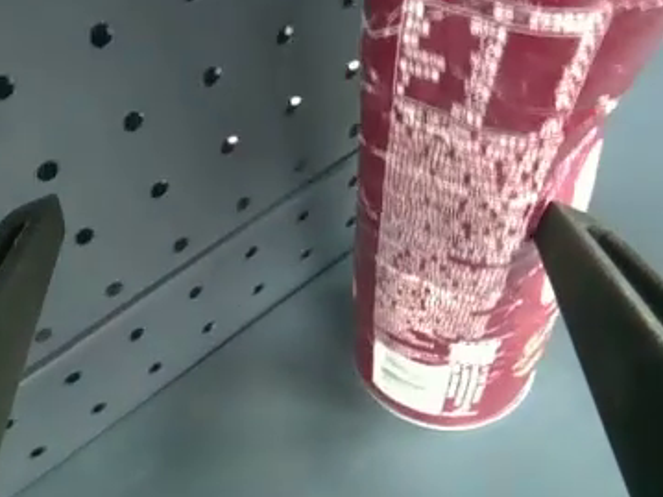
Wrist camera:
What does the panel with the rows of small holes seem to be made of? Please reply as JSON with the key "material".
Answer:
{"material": "metal"}
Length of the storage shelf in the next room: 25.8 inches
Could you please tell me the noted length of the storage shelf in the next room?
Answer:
The storage shelf in the next room is noted as 25.8 inches long.
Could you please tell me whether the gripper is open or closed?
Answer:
It is open.
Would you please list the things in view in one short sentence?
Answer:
There is a red cylindrical container with printed text, a grey panel with holes, a grey surface and two dark gripper fingers.
Let me know the depth of the surface at (x=191, y=449). Answer in inches.
Answer:
About 8.2 inches
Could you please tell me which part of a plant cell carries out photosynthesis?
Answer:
Photosynthesis takes place in the chloroplasts.
